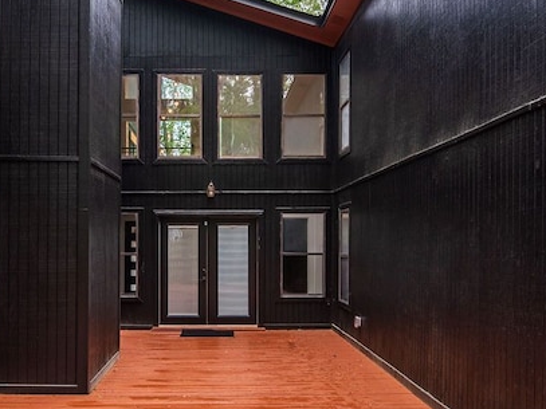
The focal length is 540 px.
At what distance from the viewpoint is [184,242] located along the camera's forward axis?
908cm

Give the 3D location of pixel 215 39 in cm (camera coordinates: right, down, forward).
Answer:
(-99, -278, 921)

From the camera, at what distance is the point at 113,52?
639 centimetres

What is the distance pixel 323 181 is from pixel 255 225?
1386 millimetres

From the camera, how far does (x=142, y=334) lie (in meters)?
8.30

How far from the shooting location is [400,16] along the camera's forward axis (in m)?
6.14

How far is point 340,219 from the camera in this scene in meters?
8.92

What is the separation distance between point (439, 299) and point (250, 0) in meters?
5.84

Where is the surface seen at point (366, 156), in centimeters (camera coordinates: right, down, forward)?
(122, -63, 731)

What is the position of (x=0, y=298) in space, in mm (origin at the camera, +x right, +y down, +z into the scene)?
(-2611, 897, 4902)

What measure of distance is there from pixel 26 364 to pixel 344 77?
20.6 feet

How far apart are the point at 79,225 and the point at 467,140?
352 cm

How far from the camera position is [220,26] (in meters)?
9.23

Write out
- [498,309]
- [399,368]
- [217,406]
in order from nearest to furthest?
1. [498,309]
2. [217,406]
3. [399,368]

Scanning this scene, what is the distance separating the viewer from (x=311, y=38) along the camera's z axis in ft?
30.5

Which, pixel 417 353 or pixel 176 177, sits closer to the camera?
pixel 417 353

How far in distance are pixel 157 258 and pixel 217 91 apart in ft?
9.83

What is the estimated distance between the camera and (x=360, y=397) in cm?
518

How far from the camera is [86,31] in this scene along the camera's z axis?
5196 millimetres

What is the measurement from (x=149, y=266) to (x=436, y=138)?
5450 millimetres

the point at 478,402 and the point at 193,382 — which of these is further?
the point at 193,382

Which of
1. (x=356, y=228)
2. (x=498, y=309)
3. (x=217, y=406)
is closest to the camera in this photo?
(x=498, y=309)
